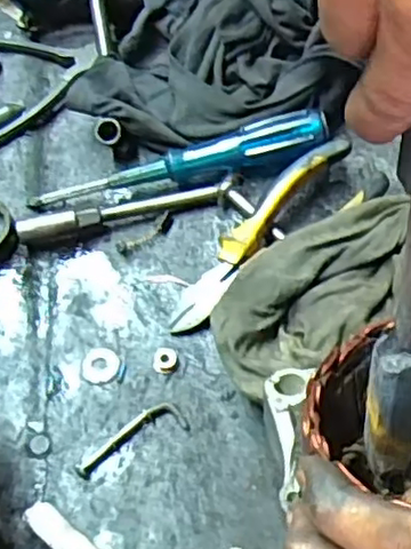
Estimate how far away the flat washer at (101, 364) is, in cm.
40.4
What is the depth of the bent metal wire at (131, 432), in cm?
38.0
